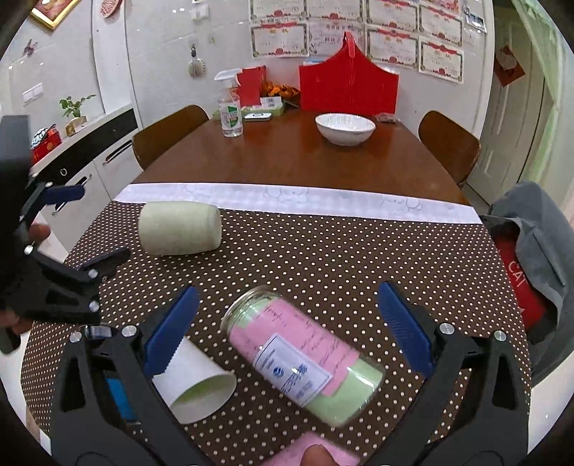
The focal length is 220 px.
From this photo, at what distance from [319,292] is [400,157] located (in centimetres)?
44.8

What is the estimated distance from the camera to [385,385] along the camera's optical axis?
0.160 metres

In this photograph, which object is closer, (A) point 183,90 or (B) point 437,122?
(B) point 437,122

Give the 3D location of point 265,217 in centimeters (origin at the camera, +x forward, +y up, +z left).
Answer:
(35.2, 0.7, 3.7)

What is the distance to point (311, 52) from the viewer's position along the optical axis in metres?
0.819

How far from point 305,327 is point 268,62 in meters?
1.128

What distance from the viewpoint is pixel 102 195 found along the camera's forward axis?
3.047 feet

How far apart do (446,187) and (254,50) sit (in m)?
1.020

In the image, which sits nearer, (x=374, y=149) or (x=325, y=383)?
(x=325, y=383)

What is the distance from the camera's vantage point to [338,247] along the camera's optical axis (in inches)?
11.80

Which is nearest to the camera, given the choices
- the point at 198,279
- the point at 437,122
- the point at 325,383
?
the point at 325,383

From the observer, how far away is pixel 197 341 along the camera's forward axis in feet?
0.671

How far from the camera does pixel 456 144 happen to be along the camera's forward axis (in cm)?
58.9

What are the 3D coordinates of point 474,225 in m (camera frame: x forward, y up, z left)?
(0.313, -0.008, -0.356)

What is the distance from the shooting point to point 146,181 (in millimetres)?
475

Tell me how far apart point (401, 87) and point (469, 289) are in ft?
3.410

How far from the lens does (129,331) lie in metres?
0.061

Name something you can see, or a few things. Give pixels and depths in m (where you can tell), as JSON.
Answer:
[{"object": "spray bottle", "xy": [230, 108], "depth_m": 0.590}, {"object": "red bag", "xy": [349, 86], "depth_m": 0.749}, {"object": "white bowl", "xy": [345, 128]}, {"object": "glass jar", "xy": [305, 353]}, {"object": "white paper cup", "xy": [197, 387]}]
